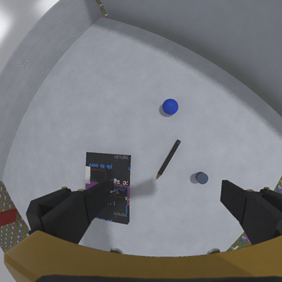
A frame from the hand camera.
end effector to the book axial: 22 cm
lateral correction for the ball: Right
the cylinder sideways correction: Right 8 cm
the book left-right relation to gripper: Left
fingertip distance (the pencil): 23 cm
